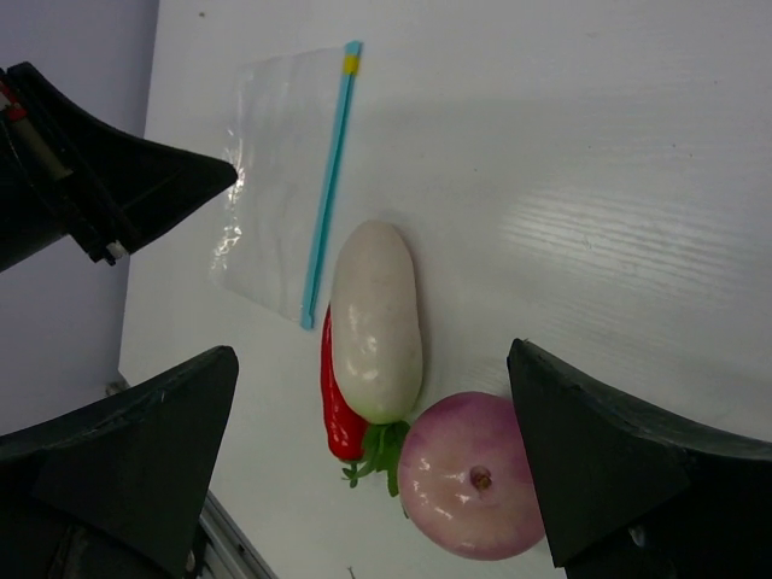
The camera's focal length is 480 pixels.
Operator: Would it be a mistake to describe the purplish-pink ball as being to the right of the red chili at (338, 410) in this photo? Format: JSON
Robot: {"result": "no"}
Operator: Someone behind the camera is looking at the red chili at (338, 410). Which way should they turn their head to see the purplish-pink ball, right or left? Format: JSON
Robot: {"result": "right"}
